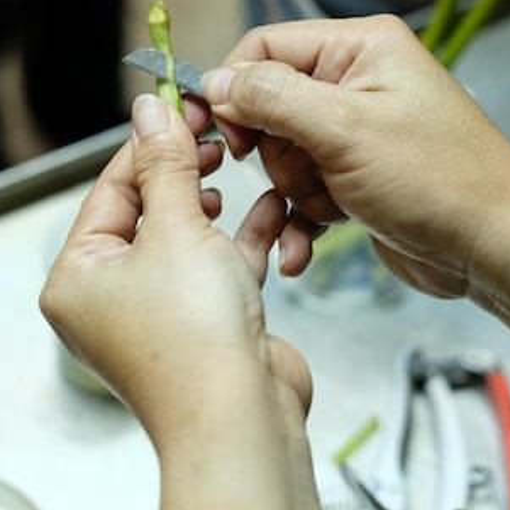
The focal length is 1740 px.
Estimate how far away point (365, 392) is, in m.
0.88
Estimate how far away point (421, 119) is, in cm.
76.8
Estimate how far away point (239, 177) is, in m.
0.97
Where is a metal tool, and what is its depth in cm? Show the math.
Location: (161, 68)
Edges: (127, 55), (199, 82)
Apparent span = sqrt((199 - 127)**2 + (82 - 55)**2) = 77 px
True span ~ 3.5 cm
Depth = focal length * true span / apparent span = 1740 * 3.5 / 77 = 79.1 cm
